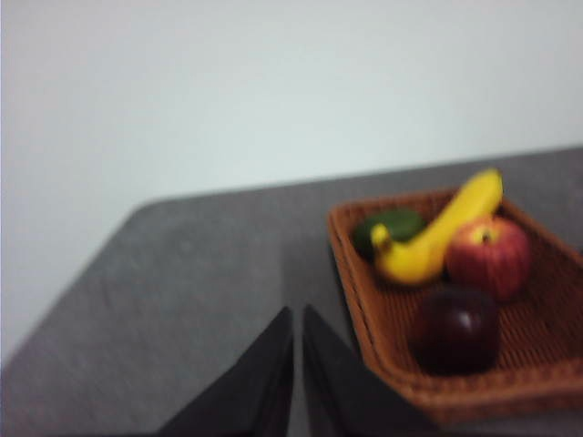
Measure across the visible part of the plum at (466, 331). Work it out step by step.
Real size ~ 6.4 cm
Edges: (409, 331), (498, 331)
Apparent size = 498 - 409 = 89 px
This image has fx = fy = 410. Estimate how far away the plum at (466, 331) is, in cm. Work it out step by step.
Depth = focal length * real size / apparent size = 410 * 6.4 / 89 = 29.5 cm
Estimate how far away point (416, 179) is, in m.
0.708
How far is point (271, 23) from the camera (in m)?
0.643
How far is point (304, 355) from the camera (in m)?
0.107
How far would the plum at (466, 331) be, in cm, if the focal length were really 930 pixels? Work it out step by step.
Depth = focal length * real size / apparent size = 930 * 6.4 / 89 = 66.9 cm
